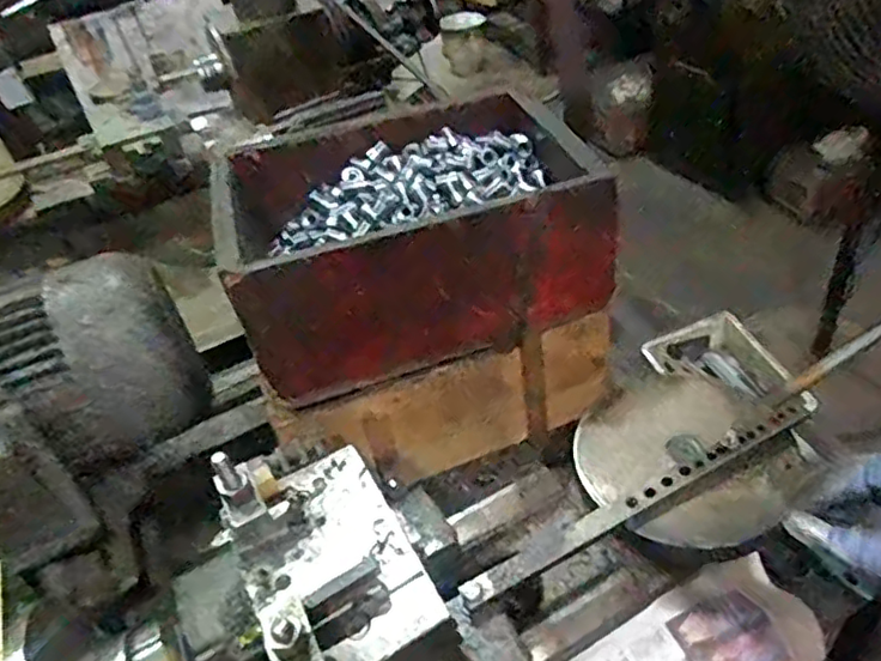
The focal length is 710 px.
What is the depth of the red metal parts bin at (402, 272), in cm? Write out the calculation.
Edges: (220, 282), (618, 185)
Actual size ≈ 42.0 cm
Size in pixels = √((618 - 220)² + (282 - 185)²) = 410 px
Distance from the camera = focal length · actual size / size in pixels = 710 · 42.0 / 410 = 72.7 cm
